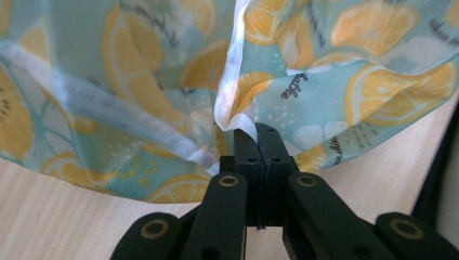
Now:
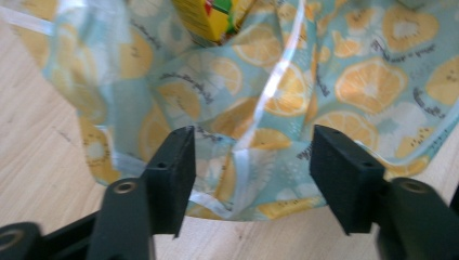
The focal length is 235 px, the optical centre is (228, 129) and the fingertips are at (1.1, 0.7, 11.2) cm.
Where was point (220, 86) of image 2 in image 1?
[188, 23]
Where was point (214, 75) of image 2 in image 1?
[180, 8]
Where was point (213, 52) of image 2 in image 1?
out of view
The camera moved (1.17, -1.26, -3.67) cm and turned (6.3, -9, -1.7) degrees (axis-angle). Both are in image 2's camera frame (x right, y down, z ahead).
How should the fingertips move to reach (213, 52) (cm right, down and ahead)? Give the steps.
Match in image 1: out of view, so can't triangulate
Depth by eye ≈ 19.6 cm
Right of the camera = (x - centre x) × depth / focal length = (213 - 228) × 19.6 / 235 = -1.3 cm
Down from the camera = (y - centre y) × depth / focal length = (52 - 129) × 19.6 / 235 = -6.4 cm
Offset = (right, down, depth) - fingertips = (-1.3, -6.4, 19.6) - (1.1, 0.7, 11.2) = (-2.4, -7.1, 8.4) cm
Between the fingers? no
